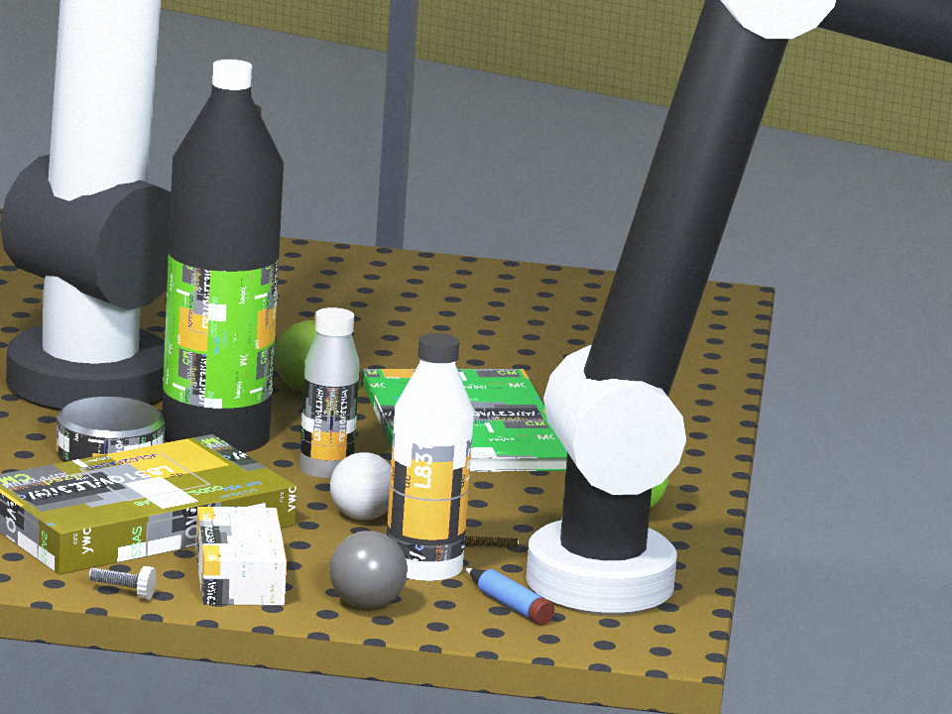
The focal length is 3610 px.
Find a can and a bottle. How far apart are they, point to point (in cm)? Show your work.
Can: at (106, 426), depth ≈ 283.4 cm
Bottle: at (329, 395), depth ≈ 283.4 cm
Gap across the image ≈ 17.7 cm
Depth gap = 283.4 - 283.4 = 0.0 cm
Straight-line distance = √(gap across the image² + depth gap²) = √(17.7² + 0.0²) = 17.7 cm
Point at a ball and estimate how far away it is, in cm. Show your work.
Pixel: (368, 569)
Edge pixels: (329, 569), (407, 569)
Size in pixels = 407 - 329 = 78 px
Real size ≈ 5.6 cm
Distance = focal length × real size / size in pixels = 3610 × 5.6 / 78 = 259.2 cm
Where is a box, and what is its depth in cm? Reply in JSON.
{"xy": [133, 501], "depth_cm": 269.8}
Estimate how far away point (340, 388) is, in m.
2.834
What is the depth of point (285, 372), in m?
3.011
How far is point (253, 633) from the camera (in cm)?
257.6
